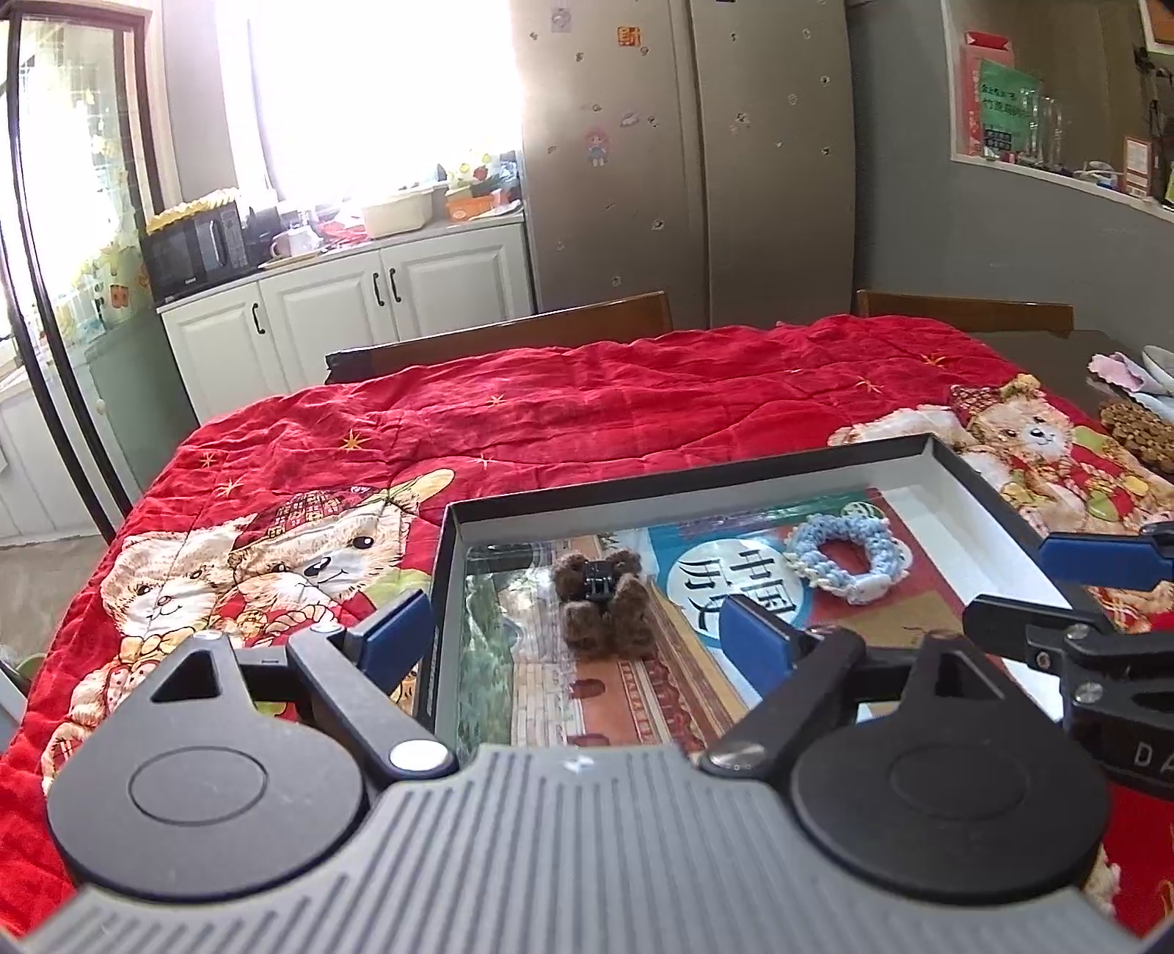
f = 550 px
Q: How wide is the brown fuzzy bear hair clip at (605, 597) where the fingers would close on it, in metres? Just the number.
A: 0.040
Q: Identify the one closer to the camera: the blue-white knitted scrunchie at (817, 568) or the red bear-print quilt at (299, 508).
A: blue-white knitted scrunchie
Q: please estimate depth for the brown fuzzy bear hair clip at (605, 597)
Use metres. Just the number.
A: 0.234
